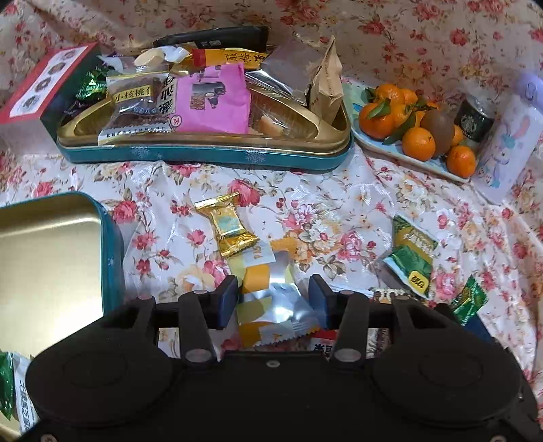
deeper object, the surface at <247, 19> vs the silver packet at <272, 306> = surface at <247, 19>
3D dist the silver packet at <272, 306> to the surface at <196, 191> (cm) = 11.3
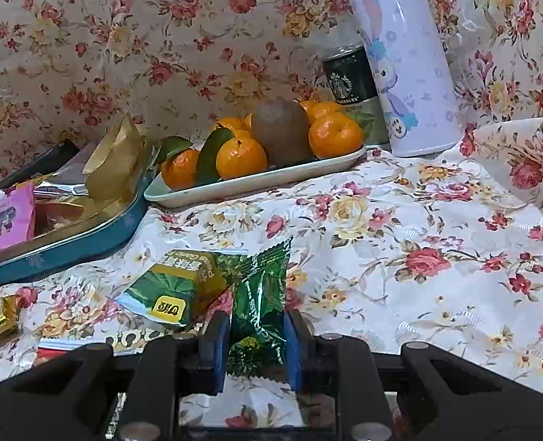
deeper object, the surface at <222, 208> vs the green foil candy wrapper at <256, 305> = surface at <222, 208>
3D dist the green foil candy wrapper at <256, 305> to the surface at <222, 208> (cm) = 15.3
